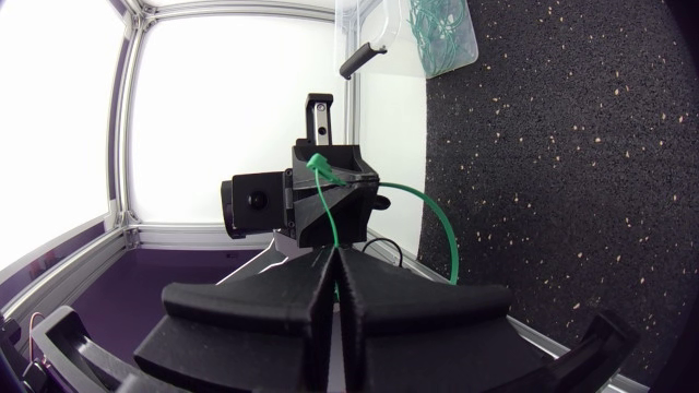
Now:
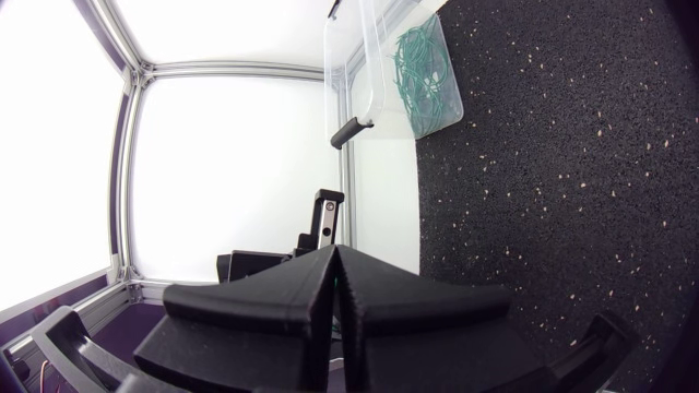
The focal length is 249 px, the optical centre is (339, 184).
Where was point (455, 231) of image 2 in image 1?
[463, 174]
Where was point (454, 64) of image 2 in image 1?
[471, 8]
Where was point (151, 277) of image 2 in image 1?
[149, 221]
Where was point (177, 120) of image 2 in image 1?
[179, 60]
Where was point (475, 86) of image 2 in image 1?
[492, 31]
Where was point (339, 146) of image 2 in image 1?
[347, 76]
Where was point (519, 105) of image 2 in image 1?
[536, 52]
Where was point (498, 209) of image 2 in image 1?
[509, 153]
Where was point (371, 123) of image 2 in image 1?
[385, 49]
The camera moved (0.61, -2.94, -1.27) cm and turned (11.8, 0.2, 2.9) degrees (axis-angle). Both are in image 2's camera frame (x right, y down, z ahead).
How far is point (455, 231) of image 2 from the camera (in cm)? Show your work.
Match in image 1: (463, 174)
Lens distortion: too large to triangulate
Depth by eye ≈ 36.3 cm
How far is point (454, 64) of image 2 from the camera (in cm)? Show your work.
Match in image 1: (471, 8)
Lens distortion: too large to triangulate
Depth by eye ≈ 34.8 cm
